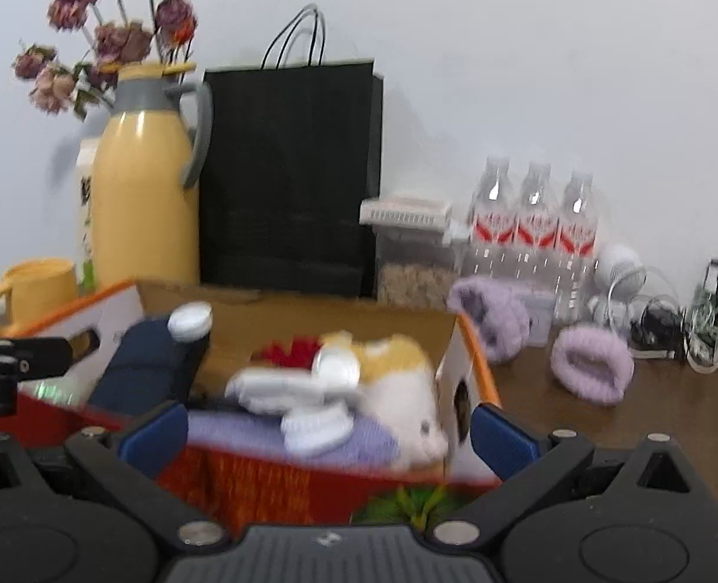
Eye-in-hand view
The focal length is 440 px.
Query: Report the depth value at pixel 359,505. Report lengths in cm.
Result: 17.4 cm
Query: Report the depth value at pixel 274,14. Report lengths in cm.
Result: 58.4 cm
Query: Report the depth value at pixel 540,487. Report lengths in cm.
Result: 6.8 cm
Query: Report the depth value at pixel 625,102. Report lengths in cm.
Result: 52.3 cm
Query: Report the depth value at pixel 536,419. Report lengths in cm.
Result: 34.1 cm
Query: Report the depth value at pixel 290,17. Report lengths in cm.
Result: 58.2 cm
